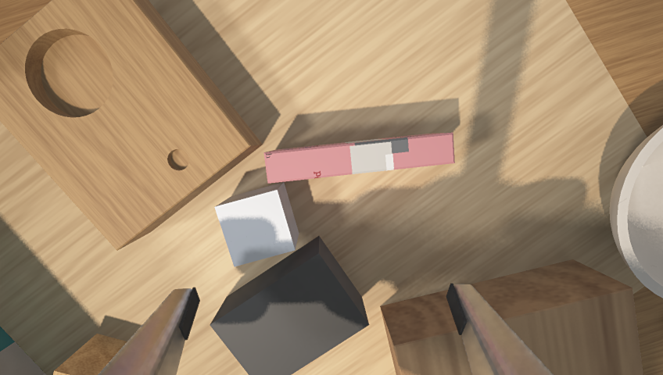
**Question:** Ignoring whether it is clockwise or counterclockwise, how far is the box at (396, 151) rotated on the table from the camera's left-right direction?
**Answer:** About 6°

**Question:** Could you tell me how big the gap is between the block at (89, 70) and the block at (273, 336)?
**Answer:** About 4.9 centimeters

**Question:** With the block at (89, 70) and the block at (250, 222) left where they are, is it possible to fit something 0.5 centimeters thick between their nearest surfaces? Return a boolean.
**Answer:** True

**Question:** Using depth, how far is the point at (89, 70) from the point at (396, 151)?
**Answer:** About 12.8 centimeters

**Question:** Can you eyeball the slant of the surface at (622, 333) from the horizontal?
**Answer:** About 0°

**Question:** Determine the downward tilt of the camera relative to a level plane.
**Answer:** About 82°

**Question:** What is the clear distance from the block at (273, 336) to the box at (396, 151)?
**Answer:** About 3.3 centimeters

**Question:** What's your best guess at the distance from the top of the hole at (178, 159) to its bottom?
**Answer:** About 0.3 centimeters

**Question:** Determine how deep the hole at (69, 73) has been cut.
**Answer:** About 0.8 centimeters

